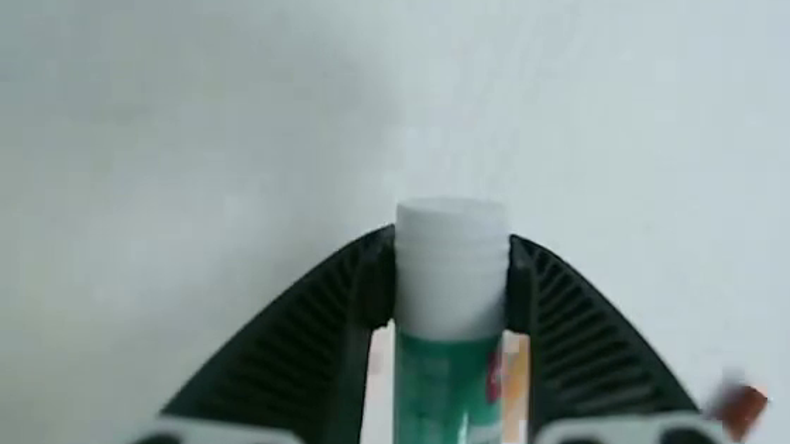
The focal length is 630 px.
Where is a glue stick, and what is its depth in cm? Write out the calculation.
Pixel: (449, 240)
Edge pixels: (395, 342), (501, 344)
Span in the image = √((501 − 395)² + (344 − 342)²) = 106 px
Physical span ≈ 2.1 cm
Distance = focal length × physical span ÷ span in the image = 630 × 2.1 ÷ 106 = 12.5 cm
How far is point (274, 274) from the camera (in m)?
0.175
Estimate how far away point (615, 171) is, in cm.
19.5
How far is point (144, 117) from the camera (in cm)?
16.4
